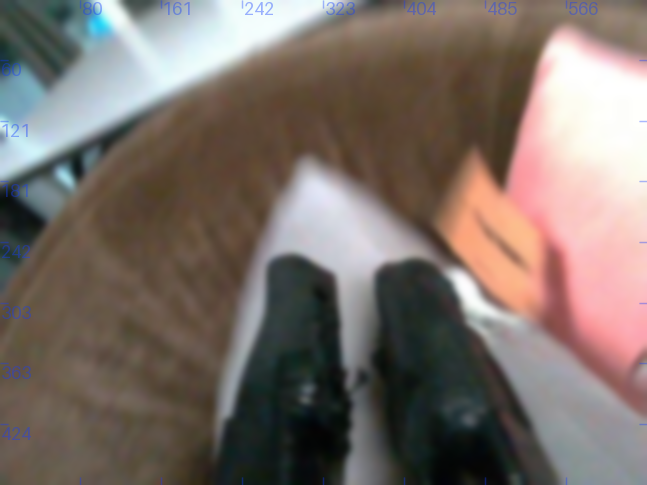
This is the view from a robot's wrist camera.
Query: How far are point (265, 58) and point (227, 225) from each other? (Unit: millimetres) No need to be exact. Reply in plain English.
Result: Between point (265, 58) and point (227, 225), the distance is 195 mm.
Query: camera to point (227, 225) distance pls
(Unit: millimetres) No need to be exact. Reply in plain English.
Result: The scene depth at point (227, 225) is 459 mm.
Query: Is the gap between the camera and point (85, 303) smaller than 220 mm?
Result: No.
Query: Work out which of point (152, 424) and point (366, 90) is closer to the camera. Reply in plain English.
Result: Of point (152, 424) and point (366, 90), the one in front from the camera's view is point (366, 90).
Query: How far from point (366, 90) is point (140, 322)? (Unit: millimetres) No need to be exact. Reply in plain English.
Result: The actual distance between point (140, 322) and point (366, 90) is close to 364 mm.
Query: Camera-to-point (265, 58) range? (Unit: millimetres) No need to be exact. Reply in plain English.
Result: The photo places point (265, 58) at a depth of 462 mm.
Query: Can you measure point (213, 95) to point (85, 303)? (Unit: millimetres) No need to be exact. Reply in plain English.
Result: Going straight from point (213, 95) to point (85, 303) covers 280 mm.
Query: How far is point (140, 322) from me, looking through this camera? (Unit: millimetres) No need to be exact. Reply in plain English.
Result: Seen from the camera, point (140, 322) lies at a depth of 481 mm.
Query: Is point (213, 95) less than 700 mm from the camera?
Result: Yes.
